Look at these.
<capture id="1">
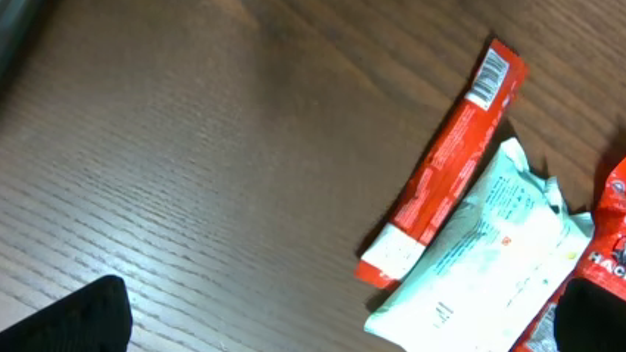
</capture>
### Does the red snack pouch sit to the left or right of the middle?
right

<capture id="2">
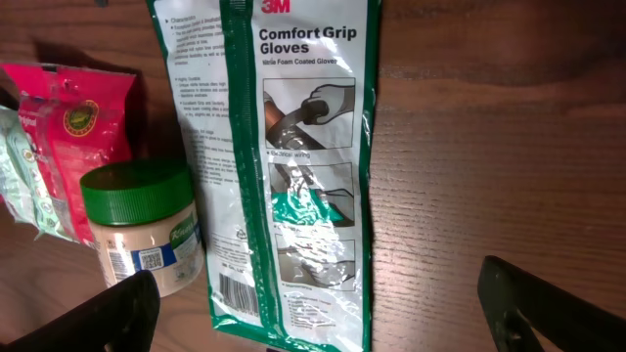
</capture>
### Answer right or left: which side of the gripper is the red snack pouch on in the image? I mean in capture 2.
left

